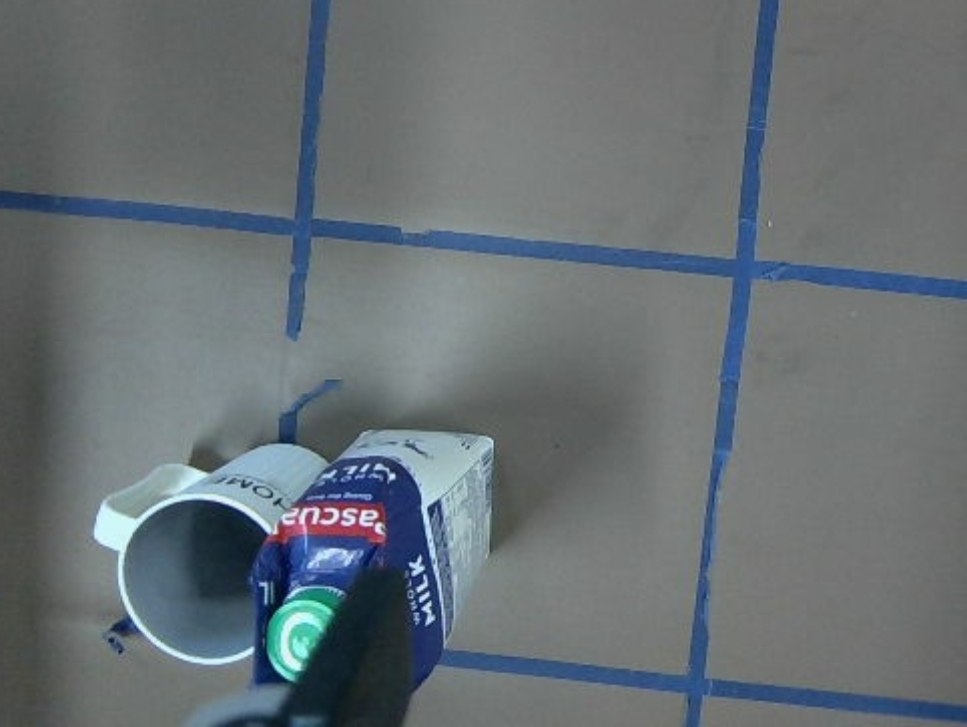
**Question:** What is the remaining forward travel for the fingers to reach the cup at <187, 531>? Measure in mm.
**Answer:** Approx. 314mm.

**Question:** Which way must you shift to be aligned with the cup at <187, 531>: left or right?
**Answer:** Left, I think.

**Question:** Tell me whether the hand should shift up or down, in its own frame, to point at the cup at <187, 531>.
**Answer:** Move down.

